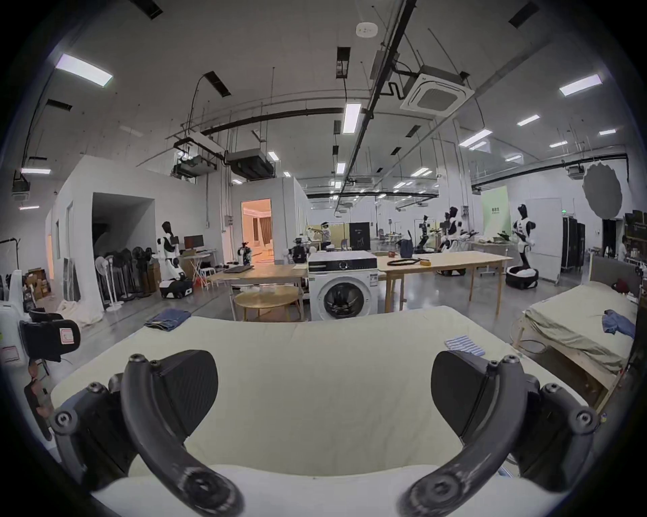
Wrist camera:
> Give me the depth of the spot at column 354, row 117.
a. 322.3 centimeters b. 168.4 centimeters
a.
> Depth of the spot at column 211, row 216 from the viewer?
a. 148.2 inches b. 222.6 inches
b.
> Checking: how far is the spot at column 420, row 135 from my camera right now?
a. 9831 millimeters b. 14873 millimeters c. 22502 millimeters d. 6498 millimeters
d.
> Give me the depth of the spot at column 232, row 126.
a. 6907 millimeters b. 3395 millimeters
b.
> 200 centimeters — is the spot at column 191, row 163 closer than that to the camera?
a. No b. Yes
a.
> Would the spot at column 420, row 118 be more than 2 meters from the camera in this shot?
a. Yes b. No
a.
